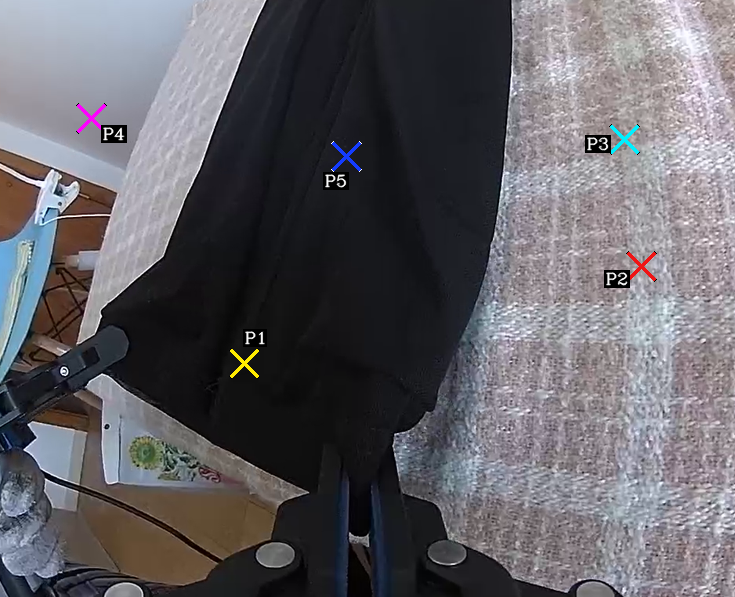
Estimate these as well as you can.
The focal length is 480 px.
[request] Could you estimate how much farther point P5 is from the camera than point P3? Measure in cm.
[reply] 6.1
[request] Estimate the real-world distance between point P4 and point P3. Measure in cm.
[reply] 164.5
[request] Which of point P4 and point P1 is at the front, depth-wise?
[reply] point P1
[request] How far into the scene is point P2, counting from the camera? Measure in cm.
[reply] 10.2
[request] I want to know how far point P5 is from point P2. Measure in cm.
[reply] 11.1
